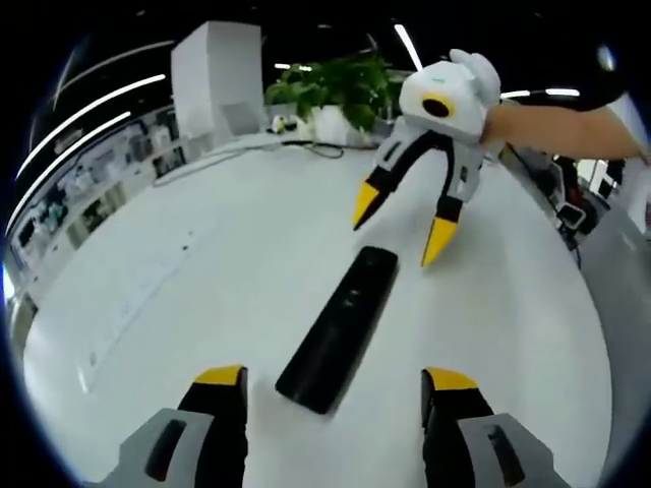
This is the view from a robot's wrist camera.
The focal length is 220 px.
Q1. Find a remote. Give the pixel, then the depth in centimeters.
A1. 337,327, 14.7cm

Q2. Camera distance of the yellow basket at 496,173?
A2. This photo doesn't show any yellow basket.

Q3. I'd like the distance from the camera to the white table at 153,296.
A3. 17.7cm.

